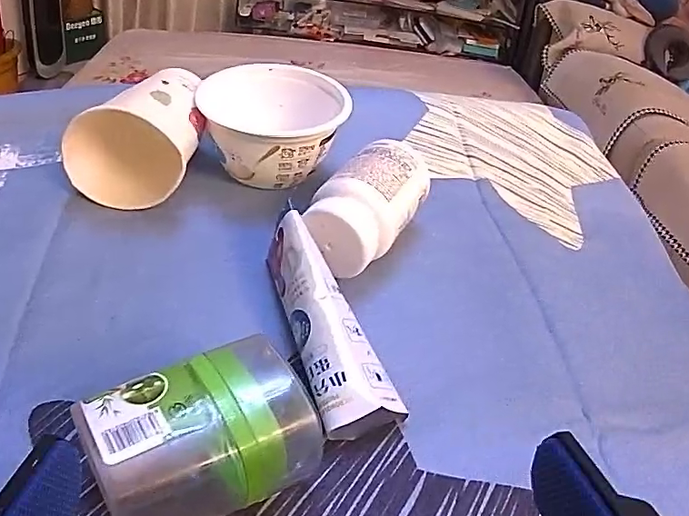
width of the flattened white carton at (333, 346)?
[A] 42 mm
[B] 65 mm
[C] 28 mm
C
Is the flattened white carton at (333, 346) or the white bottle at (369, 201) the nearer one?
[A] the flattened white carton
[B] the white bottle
A
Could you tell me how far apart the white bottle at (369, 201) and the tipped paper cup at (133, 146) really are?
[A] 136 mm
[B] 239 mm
A
